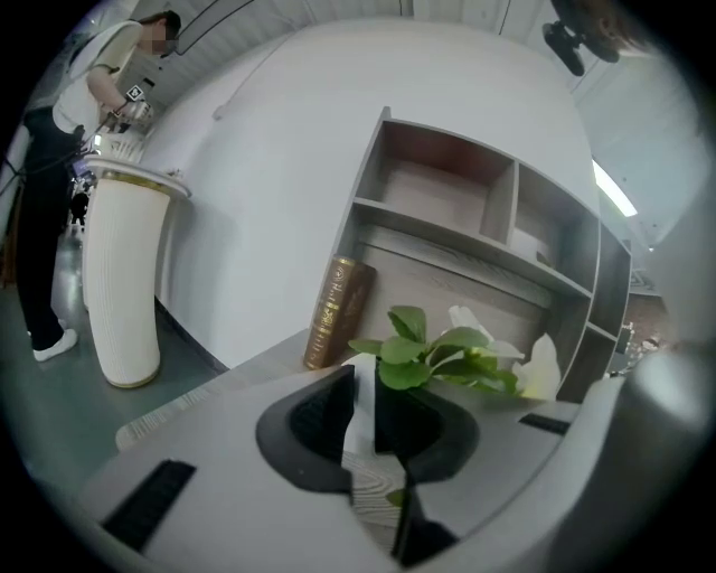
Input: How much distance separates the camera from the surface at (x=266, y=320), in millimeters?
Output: 508 millimeters.
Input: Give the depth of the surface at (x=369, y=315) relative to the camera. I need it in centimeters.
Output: 43.9 centimeters.
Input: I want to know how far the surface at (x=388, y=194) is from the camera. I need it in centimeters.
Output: 41.6 centimeters.
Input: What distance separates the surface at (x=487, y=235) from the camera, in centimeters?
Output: 33.0 centimeters.
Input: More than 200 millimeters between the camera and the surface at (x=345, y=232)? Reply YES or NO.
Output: YES.
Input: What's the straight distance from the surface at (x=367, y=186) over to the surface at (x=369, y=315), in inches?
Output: 12.3 inches.
